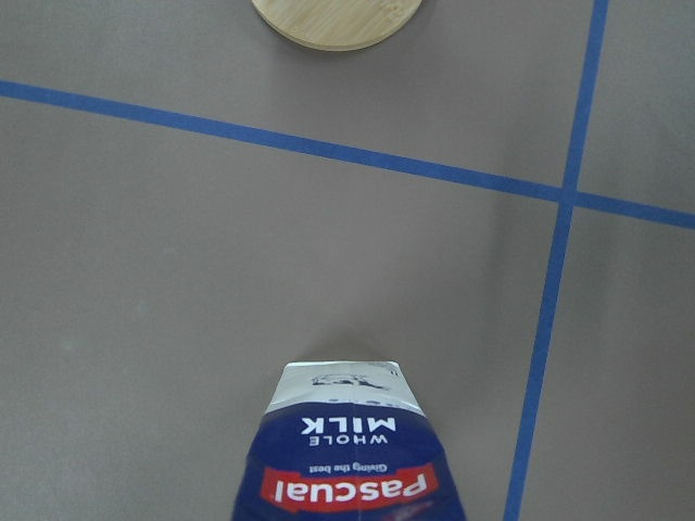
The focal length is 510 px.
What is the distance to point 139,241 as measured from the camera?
1.079 ft

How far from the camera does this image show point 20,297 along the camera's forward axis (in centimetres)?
32.6

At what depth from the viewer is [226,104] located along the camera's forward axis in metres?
0.331

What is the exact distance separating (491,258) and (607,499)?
0.589ft

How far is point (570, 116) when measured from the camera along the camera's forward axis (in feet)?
1.108

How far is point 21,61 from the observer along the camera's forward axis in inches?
12.89

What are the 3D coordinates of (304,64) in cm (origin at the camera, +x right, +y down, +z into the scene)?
(-2.9, -13.1, 33.3)

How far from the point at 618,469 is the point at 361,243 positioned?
22.9cm

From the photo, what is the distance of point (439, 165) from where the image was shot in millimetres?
335

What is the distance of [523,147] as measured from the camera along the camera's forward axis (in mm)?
337

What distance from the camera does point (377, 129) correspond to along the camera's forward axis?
1.096 ft

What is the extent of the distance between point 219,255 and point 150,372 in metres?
0.088

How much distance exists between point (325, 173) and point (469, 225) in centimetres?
10.2

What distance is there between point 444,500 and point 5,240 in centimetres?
31.3

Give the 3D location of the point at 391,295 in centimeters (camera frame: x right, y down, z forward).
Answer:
(2.9, 2.1, 33.3)

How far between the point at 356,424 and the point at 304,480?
0.033m

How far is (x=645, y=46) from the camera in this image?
0.340 metres

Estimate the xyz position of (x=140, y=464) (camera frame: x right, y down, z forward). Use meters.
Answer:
(-0.135, 0.130, 0.328)
